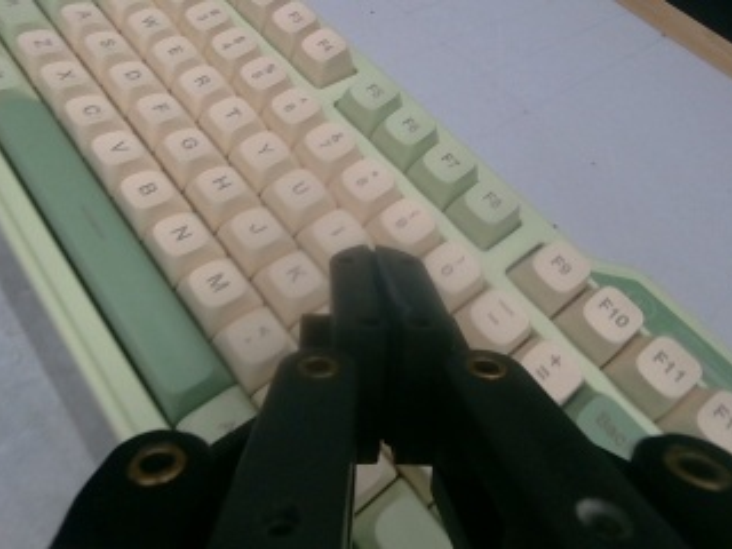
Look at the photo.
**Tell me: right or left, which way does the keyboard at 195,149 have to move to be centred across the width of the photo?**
right

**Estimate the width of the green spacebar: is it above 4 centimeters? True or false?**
false

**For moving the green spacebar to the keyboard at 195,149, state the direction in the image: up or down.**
up

